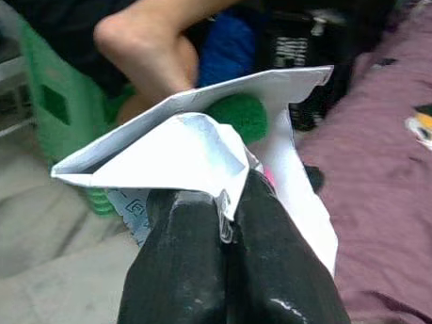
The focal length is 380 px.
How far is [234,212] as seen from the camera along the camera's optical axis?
0.072 m

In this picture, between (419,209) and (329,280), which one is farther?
(419,209)

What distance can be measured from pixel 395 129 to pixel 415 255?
27.8cm

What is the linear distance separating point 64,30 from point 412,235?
25.75 inches

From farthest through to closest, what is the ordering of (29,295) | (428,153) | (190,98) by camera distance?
(29,295), (428,153), (190,98)

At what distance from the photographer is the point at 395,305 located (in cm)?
35.7

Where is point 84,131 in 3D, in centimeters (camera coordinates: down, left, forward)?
(-7.5, 32.7, 92.5)

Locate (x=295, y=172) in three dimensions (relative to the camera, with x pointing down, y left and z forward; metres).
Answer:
(0.004, -0.030, 0.147)

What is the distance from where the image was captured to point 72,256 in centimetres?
97.5

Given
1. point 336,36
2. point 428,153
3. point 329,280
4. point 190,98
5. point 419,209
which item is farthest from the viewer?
point 336,36

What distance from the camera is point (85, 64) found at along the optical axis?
0.722m

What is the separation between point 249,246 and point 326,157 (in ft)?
1.897

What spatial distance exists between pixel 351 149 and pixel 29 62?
2.578 feet

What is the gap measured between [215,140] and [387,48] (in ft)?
3.379

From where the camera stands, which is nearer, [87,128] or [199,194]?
[199,194]

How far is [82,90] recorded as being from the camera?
0.857 meters

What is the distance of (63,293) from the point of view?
0.901 m

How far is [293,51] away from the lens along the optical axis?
3.891ft

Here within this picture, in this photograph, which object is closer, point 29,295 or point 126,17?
point 126,17

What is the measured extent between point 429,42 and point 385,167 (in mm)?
492

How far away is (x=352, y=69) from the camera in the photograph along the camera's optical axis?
1178 millimetres

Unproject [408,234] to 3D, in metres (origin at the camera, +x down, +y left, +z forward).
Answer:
(0.090, -0.238, 0.497)

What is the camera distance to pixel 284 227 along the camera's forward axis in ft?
0.220
